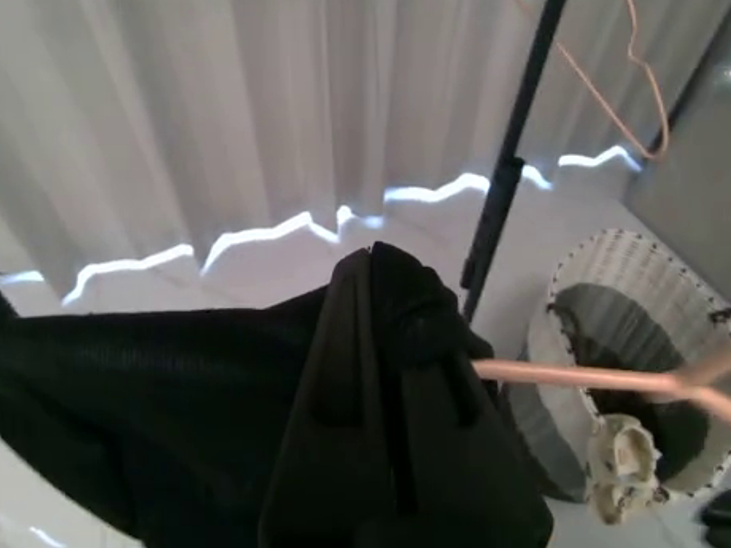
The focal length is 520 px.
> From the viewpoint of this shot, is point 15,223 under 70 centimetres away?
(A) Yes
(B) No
(B) No
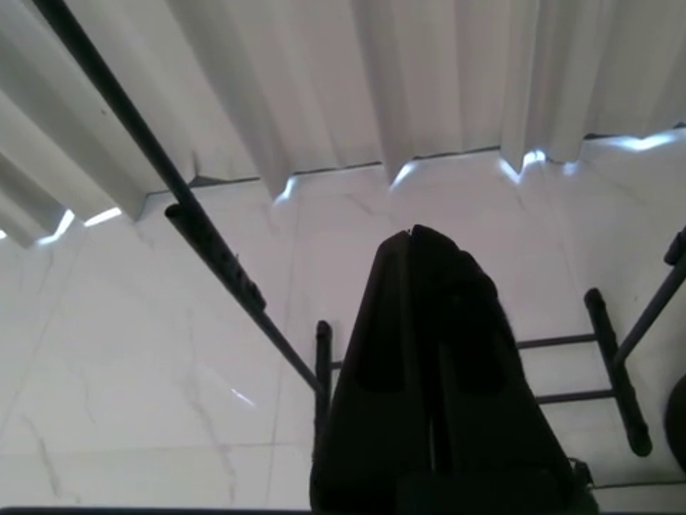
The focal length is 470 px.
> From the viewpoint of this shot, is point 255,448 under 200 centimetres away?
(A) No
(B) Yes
(B) Yes
